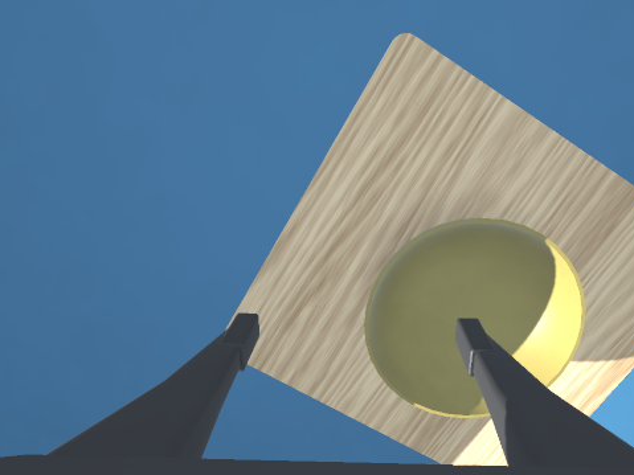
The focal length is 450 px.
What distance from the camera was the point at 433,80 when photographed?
1.180 ft

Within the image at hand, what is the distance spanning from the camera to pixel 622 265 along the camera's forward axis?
38.5cm

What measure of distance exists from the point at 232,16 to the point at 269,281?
8.70 inches

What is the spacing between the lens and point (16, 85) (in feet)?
1.285

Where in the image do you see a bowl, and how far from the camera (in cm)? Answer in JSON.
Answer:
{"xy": [478, 285], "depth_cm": 39.8}

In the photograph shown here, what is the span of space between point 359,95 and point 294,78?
2.13 inches

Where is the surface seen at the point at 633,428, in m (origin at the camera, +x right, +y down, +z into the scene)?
(0.326, 0.197, 0.429)

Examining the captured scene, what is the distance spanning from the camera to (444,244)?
38.2 centimetres

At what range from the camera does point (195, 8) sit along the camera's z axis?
363mm

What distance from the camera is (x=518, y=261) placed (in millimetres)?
375

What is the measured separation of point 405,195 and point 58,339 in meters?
0.359

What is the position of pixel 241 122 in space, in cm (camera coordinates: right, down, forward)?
(-6.2, -9.5, 38.3)

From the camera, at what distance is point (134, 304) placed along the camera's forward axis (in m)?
0.437

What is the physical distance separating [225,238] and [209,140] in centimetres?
8.6

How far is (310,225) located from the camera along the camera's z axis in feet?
1.316
